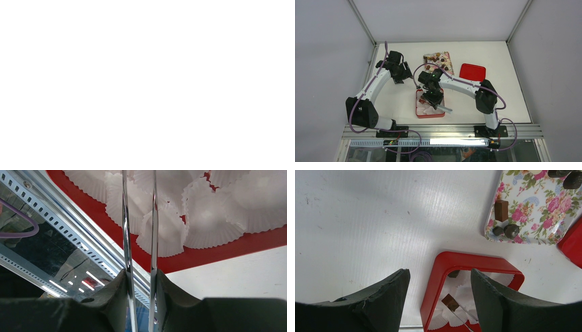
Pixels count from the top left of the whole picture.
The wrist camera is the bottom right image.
Measured from the fingertips, the floral tray at 532,213 is 25.8 centimeters away.
For the fingers to line up with the red box at 441,261, the hand should shift 0.2 centimeters to the right.
The forward distance from the fingertips along the tool axis to the red box at 441,261 is 7.9 centimeters.
